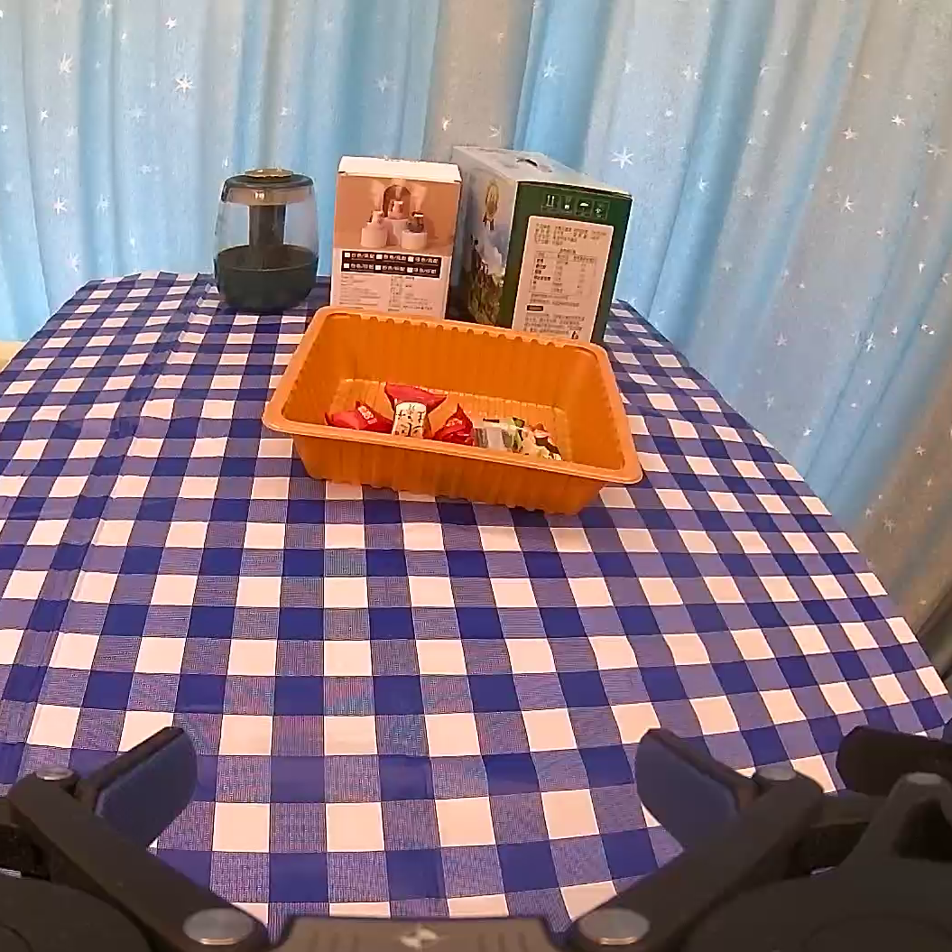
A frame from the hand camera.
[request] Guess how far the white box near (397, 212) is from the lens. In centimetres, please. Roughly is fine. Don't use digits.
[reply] Sixty-five centimetres.
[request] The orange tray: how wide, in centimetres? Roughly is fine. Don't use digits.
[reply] Twenty-seven centimetres.
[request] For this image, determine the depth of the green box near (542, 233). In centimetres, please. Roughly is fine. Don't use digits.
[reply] Sixty centimetres.
